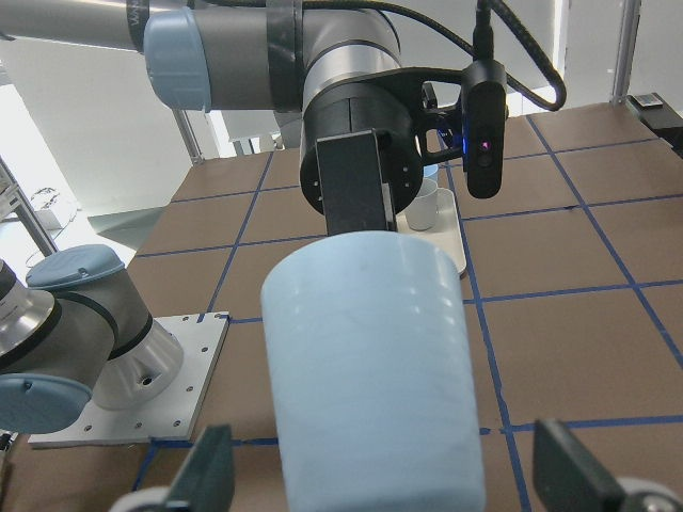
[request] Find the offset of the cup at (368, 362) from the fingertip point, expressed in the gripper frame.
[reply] 0.005 m left / 0.028 m up / 0.010 m back
